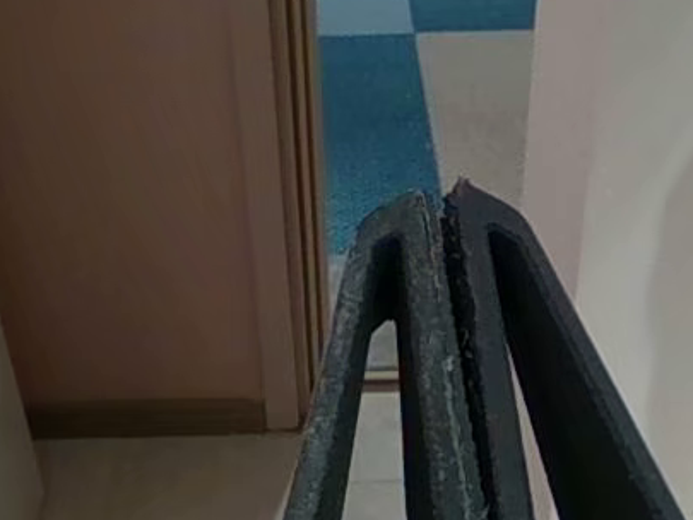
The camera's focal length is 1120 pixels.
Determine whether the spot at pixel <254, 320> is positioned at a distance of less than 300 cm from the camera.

yes

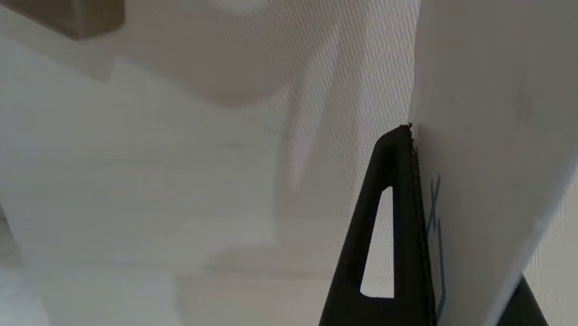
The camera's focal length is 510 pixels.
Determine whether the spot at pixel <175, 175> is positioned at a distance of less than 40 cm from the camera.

yes

